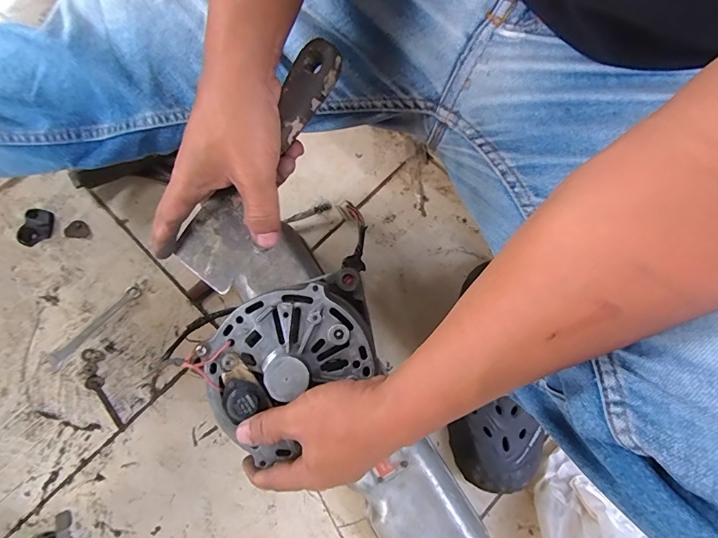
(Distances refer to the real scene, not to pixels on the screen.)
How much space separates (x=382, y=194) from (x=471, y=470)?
0.394 meters

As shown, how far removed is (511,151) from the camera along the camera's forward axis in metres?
0.298

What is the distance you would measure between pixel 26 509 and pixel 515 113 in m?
0.689

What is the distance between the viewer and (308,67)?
28.9 centimetres

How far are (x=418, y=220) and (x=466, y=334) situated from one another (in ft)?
1.323

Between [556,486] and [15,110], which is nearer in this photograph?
[15,110]

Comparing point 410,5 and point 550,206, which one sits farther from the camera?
point 410,5

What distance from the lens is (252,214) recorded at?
281 millimetres

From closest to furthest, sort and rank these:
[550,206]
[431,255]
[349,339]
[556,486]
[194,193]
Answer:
[550,206]
[194,193]
[349,339]
[556,486]
[431,255]

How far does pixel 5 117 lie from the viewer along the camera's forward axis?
15.02 inches

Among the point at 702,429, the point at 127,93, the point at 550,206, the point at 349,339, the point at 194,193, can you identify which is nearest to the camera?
the point at 702,429

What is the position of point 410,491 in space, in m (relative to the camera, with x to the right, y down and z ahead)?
(0.057, 0.244, 0.447)

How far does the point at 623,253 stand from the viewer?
17.5cm

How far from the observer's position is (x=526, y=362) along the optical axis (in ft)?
0.694

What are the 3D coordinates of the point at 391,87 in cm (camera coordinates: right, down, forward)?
(2.6, -14.5, 32.7)

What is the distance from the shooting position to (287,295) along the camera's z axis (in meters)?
0.332

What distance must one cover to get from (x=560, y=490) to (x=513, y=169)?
0.416m

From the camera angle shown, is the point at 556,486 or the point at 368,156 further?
the point at 368,156

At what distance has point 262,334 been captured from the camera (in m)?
0.328

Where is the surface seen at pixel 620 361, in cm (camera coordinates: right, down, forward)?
(13.4, 4.7, 20.9)

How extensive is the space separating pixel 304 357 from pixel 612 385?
0.690ft

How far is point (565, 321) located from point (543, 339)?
14 millimetres

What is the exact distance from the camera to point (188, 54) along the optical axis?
356mm
